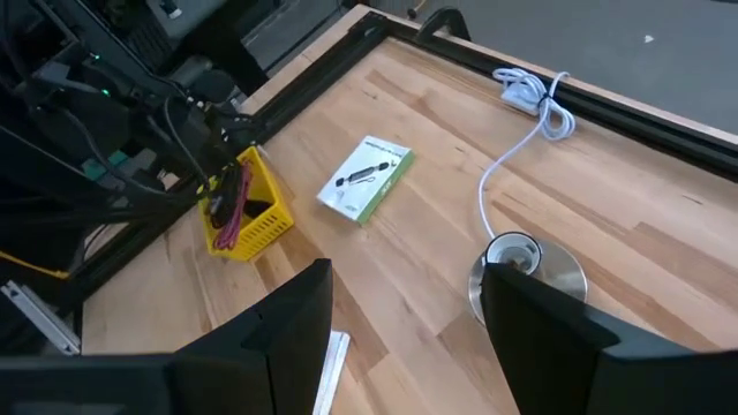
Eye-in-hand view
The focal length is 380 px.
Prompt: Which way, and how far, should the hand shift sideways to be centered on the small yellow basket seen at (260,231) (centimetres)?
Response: About 16.6 cm left, I think.

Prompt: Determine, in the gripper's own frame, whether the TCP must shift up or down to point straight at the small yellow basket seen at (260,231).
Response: Move down.

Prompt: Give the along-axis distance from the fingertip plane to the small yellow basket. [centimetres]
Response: Roughly 35.8 cm ahead of the tips.

